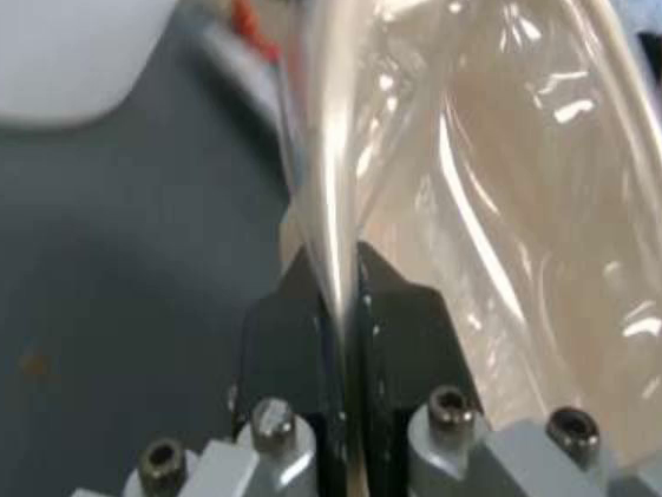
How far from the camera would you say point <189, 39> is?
36.7 centimetres
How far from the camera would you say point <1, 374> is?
15.0 centimetres
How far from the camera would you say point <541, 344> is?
19.7 centimetres
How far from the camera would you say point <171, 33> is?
35.6 centimetres
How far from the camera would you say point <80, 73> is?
21.7 centimetres
